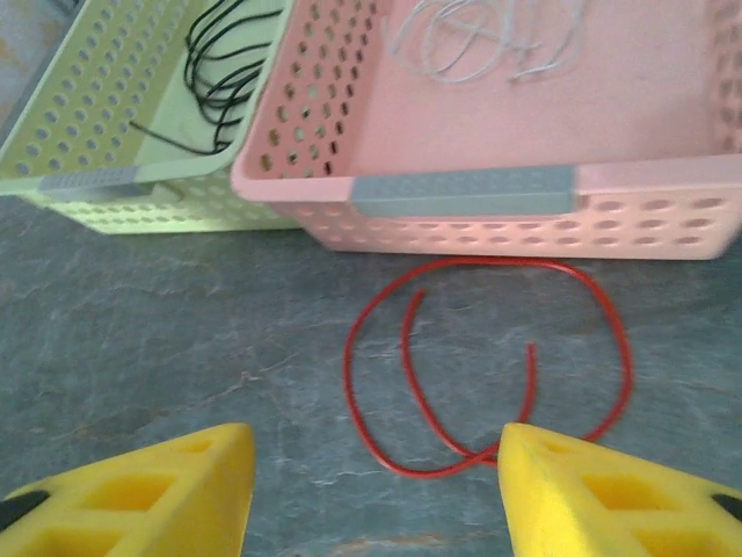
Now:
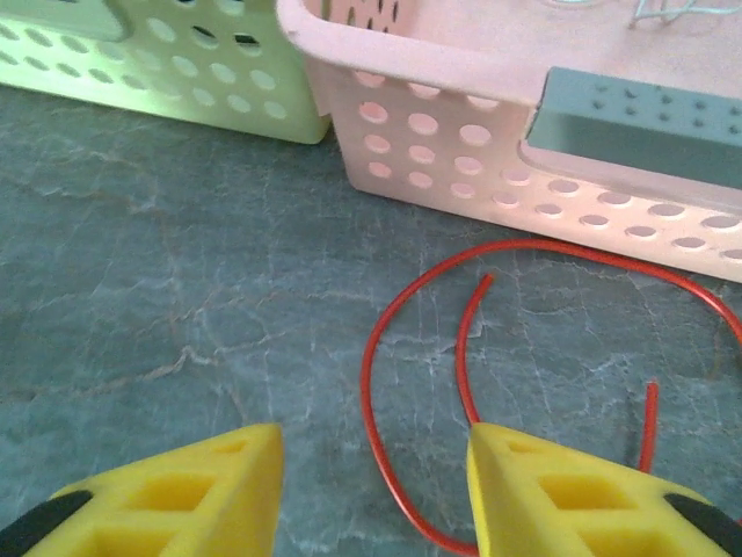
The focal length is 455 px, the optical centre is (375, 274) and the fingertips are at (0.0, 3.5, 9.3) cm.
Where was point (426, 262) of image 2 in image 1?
[380, 290]
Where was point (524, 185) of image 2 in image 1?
[408, 229]
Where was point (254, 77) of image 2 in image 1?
[250, 202]
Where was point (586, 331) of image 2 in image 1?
[491, 316]
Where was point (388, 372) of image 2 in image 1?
[361, 367]
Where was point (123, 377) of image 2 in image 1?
[212, 395]
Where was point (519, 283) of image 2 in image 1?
[444, 291]
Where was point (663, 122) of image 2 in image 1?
[412, 194]
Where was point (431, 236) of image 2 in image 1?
[384, 271]
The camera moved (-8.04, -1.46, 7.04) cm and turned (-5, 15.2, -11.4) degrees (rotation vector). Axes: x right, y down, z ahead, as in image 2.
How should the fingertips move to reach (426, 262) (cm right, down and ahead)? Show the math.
Match in image 1: (380, 290)
Lens distortion: small
Without the rotation = (380, 290) rotated by (5, -15.2, 11.4) degrees = (258, 239)
Shift in x = 258 - 426 = -168 px
Pixels from centre = 258 - 375 = -117 px
Depth = (focal length × move right - pixels from centre × move ahead) / shift = (455 × (-8.04) - (-117) × 7.04) / (-168) = (-3658.2 - (-823.68)) / (-168) = -2834.52 / (-168) = 16.9 cm
Right of the camera = (x - centre x) × depth / focal length = (426 - 375) × 16.9 / 455 = 1.9 cm
Down from the camera = (y - centre y) × depth / focal length = (262 - 274) × 16.9 / 455 = -0.4 cm
From the fingertips = (right, down, depth) - fingertips = (1.9, -0.4, 16.9) - (0.0, 3.5, 9.3) = (1.9, -3.9, 7.6) cm
Between the fingers? no
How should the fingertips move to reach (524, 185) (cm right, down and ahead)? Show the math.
Match in image 1: (408, 229)
Lens distortion: small
Without the rotation = (408, 229) rotated by (5, -15.2, 11.4) degrees = (299, 183)
Shift in x = 299 - 524 = -225 px
Pixels from centre = 299 - 375 = -76 px
Depth = (focal length × move right - pixels from centre × move ahead) / shift = (455 × (-8.04) - (-76) × 7.04) / (-225) = (-3658.2 - (-535.04)) / (-225) = -3123.16 / (-225) = 13.9 cm
Right of the camera = (x - centre x) × depth / focal length = (524 - 375) × 13.9 / 455 = 4.6 cm
Down from the camera = (y - centre y) × depth / focal length = (185 - 274) × 13.9 / 455 = -2.7 cm
From the fingertips = (right, down, depth) - fingertips = (4.6, -2.7, 13.9) - (0.0, 3.5, 9.3) = (4.6, -6.2, 4.6) cm
Between the fingers? no
